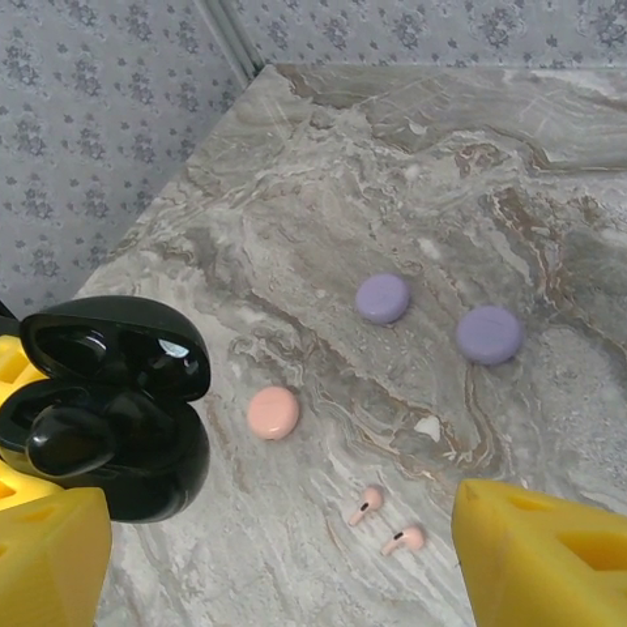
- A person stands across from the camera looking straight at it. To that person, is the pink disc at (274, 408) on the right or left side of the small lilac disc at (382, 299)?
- right
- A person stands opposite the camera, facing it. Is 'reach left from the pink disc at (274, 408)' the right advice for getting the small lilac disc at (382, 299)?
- yes
